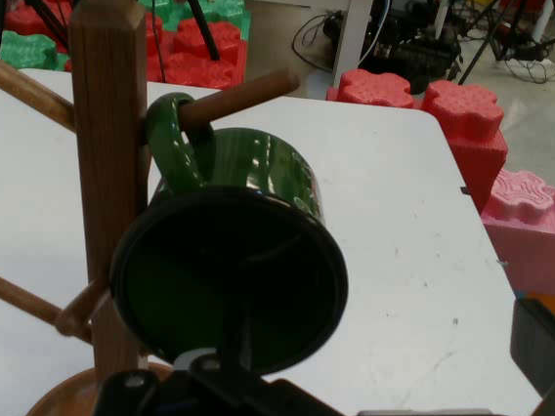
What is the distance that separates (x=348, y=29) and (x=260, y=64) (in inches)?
36.44

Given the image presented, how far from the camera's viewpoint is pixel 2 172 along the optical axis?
642 mm

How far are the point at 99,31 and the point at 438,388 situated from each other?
40.1cm

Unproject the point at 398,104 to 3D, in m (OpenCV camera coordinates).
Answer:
(0.198, -0.171, 0.978)

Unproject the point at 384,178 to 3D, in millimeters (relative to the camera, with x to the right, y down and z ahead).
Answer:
(130, -36, 719)

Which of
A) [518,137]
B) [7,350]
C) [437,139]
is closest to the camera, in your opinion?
[7,350]

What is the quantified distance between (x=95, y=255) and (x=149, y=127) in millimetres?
69

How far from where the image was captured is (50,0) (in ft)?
3.69

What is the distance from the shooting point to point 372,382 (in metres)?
0.48

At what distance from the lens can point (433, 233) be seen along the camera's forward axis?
0.64m

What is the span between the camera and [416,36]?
2.16 m

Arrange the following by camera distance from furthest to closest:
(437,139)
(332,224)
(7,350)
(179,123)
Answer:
(437,139)
(332,224)
(7,350)
(179,123)

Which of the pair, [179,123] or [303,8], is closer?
[179,123]

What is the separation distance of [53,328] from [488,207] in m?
0.83

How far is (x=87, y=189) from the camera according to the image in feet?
0.77

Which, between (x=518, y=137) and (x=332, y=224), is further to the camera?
(x=518, y=137)

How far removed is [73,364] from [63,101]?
29.9 centimetres

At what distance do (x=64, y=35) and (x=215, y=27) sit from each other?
0.30 m

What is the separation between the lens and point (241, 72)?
1.12 m

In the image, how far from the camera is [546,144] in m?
2.07

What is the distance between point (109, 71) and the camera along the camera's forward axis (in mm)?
204

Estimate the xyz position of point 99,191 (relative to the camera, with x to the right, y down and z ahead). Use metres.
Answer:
(-0.071, -0.006, 0.235)

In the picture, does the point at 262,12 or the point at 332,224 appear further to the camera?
the point at 262,12
